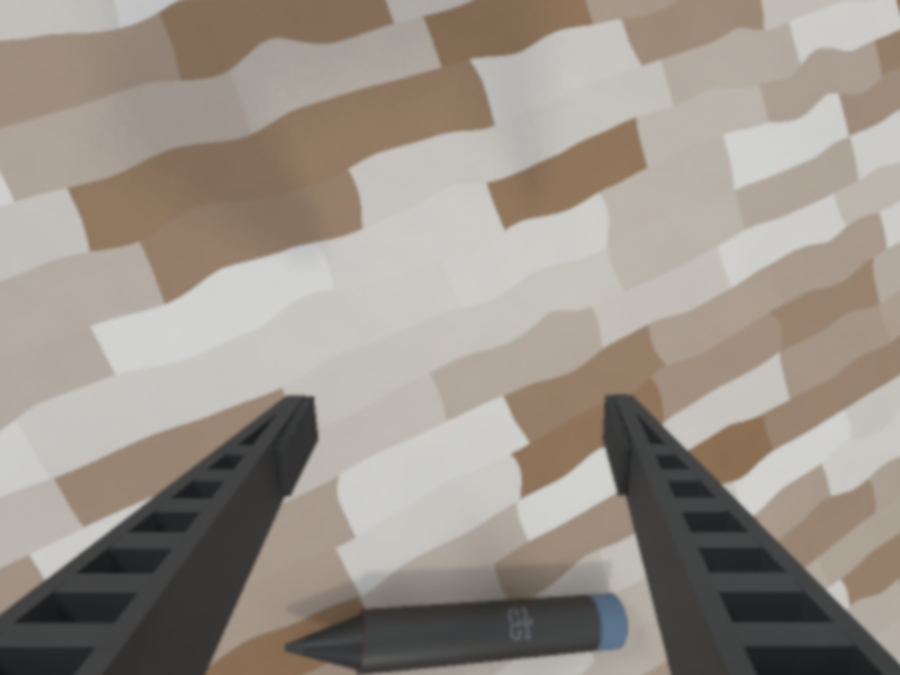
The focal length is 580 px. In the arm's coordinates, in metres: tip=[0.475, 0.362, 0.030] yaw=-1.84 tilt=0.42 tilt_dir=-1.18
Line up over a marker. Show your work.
Marker: at (467, 632)
Where the gripper would land: (411, 357)
Gap right in the image ≈ 0.015 m
Gap up in the image ≈ -0.088 m
Image right, in the arm's axes = (cos(yaw), sin(yaw)) = (cos(-1.84), sin(-1.84)) = (-0.266, -0.964)
Image up, in the arm's axes = (-sin(yaw), cos(yaw)) = (0.964, -0.266)
Move = gap right · image right + gap up · image up = 0.015 · (-0.266, -0.964) + (-0.088) · (0.964, -0.266) = (-0.089, 0.009) m
New position = tip + move = (0.475, 0.362) + (-0.089, 0.009) = (0.386, 0.371) m
Distance to move = √((-0.089)² + 0.009²) = 0.089 m
Lined up already (within 0.02 m)? 0.089 ≥ 0.02, so no
